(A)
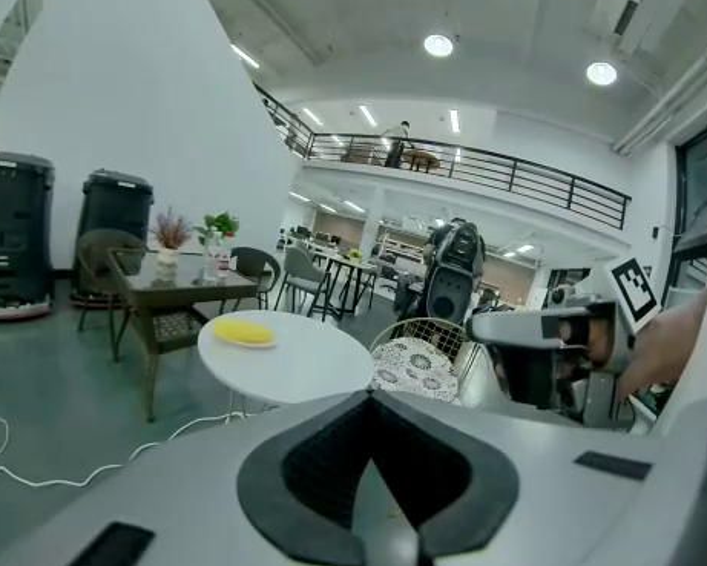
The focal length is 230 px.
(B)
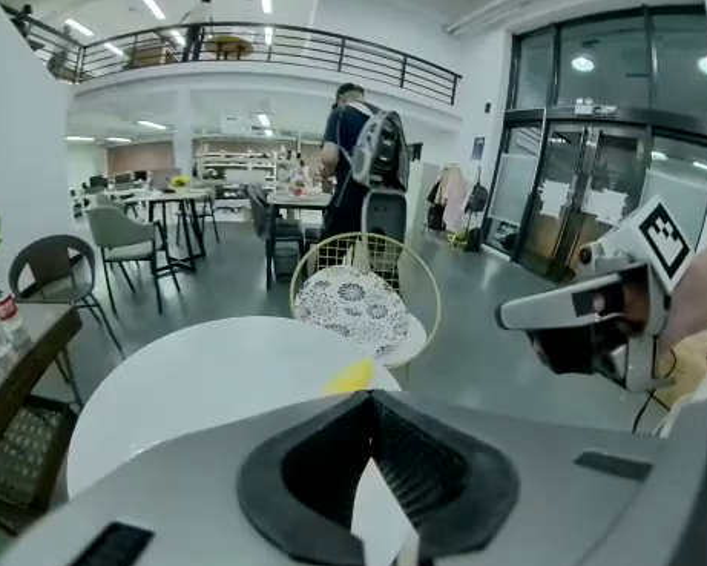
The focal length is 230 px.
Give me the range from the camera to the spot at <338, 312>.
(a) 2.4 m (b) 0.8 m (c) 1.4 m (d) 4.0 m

b

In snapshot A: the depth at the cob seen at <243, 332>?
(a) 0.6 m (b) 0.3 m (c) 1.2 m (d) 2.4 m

a

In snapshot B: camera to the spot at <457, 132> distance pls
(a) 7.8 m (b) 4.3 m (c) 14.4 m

b

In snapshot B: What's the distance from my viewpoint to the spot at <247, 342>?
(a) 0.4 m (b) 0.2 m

a

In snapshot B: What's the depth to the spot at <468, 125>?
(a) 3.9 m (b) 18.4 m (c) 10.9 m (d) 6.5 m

a

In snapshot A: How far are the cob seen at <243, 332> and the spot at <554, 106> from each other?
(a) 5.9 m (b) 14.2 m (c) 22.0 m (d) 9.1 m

a

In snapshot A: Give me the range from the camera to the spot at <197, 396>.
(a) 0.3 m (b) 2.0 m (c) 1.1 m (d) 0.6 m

c

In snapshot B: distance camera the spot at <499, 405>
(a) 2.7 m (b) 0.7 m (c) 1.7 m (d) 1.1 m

d

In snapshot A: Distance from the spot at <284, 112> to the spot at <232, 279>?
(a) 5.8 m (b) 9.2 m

a

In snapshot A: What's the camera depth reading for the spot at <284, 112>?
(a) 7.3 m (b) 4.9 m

b

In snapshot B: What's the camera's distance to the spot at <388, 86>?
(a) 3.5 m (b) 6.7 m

a

